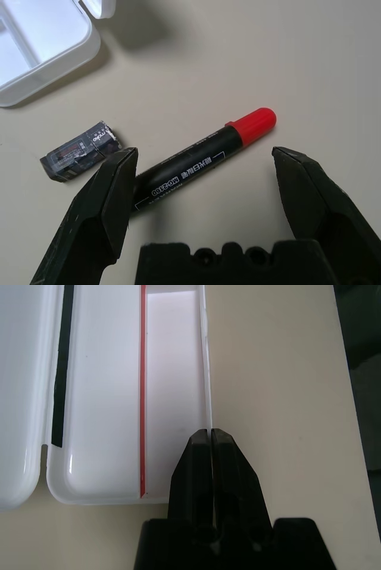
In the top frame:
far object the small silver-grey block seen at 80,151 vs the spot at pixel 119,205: the small silver-grey block seen at 80,151
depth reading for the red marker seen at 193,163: 14.3 centimeters
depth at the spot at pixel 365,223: 7.1 centimeters
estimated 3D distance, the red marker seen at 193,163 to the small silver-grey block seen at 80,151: 6.8 centimeters
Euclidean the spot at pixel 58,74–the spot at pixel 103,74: 2.9 centimeters
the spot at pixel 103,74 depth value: 17.0 centimeters
